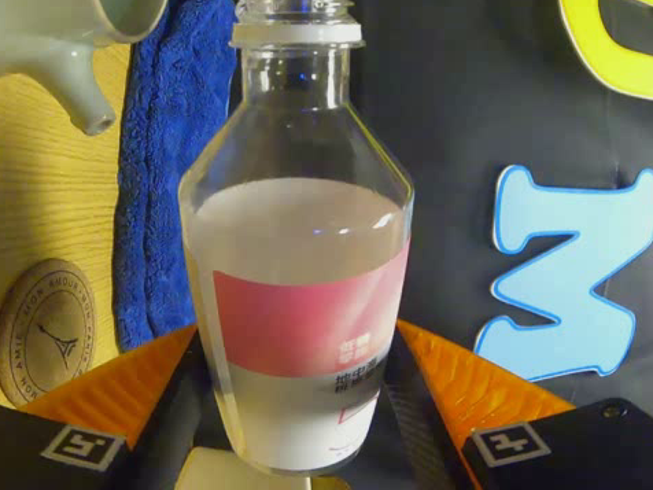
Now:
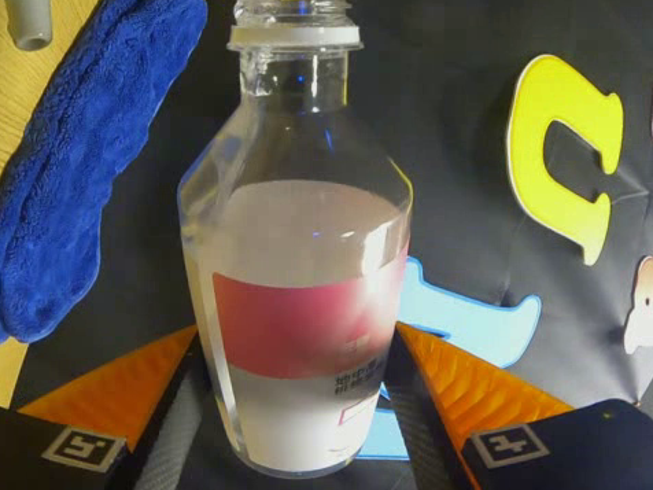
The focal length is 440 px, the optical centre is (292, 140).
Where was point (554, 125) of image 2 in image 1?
out of view
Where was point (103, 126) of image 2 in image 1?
[190, 147]
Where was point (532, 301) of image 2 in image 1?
[647, 175]
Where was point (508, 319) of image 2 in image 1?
[627, 201]
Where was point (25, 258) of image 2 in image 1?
[164, 292]
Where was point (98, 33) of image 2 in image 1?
[144, 69]
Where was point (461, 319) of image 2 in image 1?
[582, 213]
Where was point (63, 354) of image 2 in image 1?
hidden
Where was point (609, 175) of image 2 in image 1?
out of view
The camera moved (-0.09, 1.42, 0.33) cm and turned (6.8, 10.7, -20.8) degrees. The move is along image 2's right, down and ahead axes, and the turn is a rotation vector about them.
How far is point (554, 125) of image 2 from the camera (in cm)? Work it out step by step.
Match in image 1: out of view, so can't triangulate
Depth ~ 65.6 cm
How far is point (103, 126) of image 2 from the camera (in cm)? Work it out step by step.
Match in image 1: (190, 147)
Lens distortion: too large to triangulate
Depth ~ 28.6 cm
